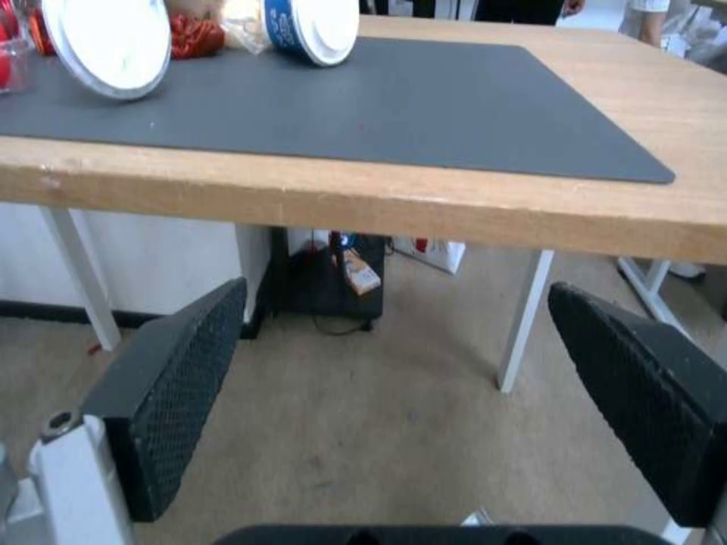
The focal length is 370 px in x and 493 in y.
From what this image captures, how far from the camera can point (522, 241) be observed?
20.7 cm

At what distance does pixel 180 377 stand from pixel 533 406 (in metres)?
1.11

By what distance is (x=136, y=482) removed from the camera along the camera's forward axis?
6.5 cm

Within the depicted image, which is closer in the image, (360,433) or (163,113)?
(163,113)

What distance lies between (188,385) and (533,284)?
0.92 metres

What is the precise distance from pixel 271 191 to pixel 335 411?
2.748ft

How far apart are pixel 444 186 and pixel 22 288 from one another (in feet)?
4.73

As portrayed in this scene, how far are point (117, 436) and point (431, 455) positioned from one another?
3.063 ft

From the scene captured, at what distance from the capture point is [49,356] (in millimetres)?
1082

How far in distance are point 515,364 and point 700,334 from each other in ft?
2.60

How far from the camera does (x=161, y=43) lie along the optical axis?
0.30 m

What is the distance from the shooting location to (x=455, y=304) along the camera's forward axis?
1.30 meters

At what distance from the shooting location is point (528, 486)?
0.87 meters

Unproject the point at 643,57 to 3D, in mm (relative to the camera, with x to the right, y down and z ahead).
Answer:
(391, -230, 503)

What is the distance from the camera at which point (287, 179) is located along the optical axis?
0.715ft

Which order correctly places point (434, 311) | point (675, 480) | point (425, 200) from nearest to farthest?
point (675, 480) → point (425, 200) → point (434, 311)

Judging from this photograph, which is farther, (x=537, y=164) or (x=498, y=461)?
(x=498, y=461)

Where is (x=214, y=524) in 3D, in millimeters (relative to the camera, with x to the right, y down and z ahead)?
(-321, 401, 789)

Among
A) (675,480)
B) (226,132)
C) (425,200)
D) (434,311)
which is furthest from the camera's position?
(434,311)

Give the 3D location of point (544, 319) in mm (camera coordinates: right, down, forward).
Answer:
(636, 113, 1277)

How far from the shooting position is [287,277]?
120.4cm

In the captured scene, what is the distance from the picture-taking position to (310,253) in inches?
52.43
